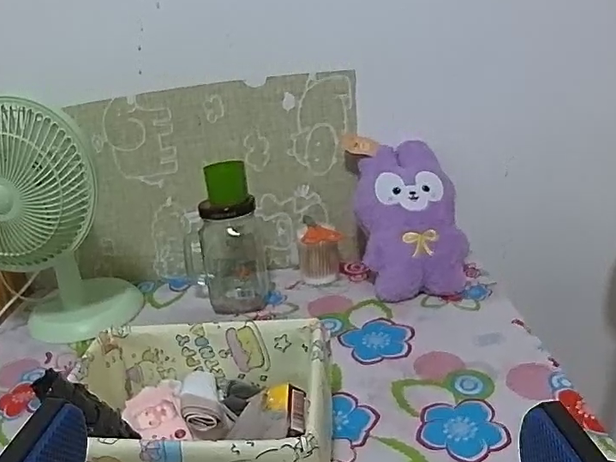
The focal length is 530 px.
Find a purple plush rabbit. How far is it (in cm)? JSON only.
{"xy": [403, 199], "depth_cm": 66.7}
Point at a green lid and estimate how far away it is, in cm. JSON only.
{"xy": [227, 188], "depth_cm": 62.8}
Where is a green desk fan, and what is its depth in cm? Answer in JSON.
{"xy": [13, 176], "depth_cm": 51.2}
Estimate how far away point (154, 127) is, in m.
0.728
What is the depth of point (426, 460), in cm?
39.4
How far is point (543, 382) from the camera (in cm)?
46.6
